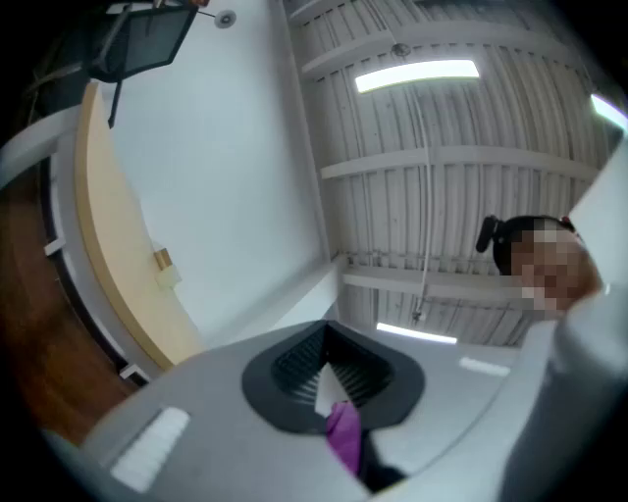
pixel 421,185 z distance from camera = 1.49 m
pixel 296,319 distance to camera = 1.45 m
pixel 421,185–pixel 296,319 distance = 2.07 m
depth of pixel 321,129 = 1.76 m
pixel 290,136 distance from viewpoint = 1.53 m
